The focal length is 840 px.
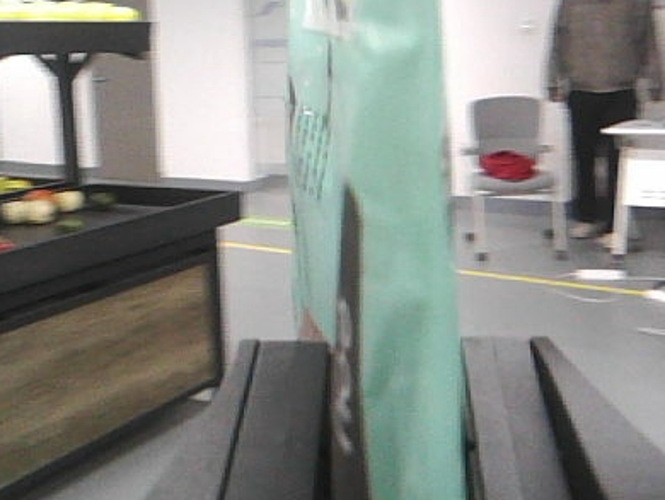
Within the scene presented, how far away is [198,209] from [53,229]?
1.365 ft

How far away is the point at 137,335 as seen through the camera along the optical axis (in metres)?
2.49

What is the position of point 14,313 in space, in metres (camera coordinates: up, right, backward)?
(-0.151, -0.778, -2.167)

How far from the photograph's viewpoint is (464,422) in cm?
9.3

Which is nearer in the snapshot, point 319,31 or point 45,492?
point 319,31

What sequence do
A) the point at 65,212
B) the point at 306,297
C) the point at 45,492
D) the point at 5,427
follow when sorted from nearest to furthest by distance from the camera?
the point at 306,297 → the point at 5,427 → the point at 45,492 → the point at 65,212

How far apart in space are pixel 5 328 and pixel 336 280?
7.280ft

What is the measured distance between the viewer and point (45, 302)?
7.308ft

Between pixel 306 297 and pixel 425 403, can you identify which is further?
pixel 306 297

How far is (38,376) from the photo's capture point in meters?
2.25

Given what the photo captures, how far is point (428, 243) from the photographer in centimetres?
7.8

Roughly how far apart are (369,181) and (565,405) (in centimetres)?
3.3

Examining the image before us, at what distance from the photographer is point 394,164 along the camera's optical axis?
79mm

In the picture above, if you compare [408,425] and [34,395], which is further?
[34,395]

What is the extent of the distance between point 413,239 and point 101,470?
2.60 m

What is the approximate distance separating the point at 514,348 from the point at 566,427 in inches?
0.75

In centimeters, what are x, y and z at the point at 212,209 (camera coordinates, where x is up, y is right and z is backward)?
(12.4, -36.3, -258.1)

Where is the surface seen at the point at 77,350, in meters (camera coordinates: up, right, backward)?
(-0.263, -0.673, -2.336)

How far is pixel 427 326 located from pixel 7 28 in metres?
2.45

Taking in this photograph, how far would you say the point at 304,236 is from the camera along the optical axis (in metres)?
0.13

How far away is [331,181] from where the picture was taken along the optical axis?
0.10m

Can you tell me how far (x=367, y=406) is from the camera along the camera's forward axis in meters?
0.08

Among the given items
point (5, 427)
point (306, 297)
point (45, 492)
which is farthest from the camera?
point (45, 492)
